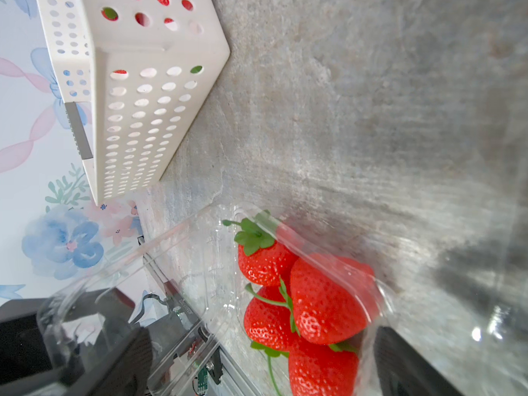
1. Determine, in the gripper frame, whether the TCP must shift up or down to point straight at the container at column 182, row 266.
down
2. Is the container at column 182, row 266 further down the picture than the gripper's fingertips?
no
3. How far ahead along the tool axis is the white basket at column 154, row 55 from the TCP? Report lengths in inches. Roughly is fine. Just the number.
4
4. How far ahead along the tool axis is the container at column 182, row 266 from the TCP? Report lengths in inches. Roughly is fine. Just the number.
9
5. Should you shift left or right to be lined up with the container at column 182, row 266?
left
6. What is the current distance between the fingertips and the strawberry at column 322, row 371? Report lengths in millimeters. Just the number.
55
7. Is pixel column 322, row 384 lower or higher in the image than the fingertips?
lower
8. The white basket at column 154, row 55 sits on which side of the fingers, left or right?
left
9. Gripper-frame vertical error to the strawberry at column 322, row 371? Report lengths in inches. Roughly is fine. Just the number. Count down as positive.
2
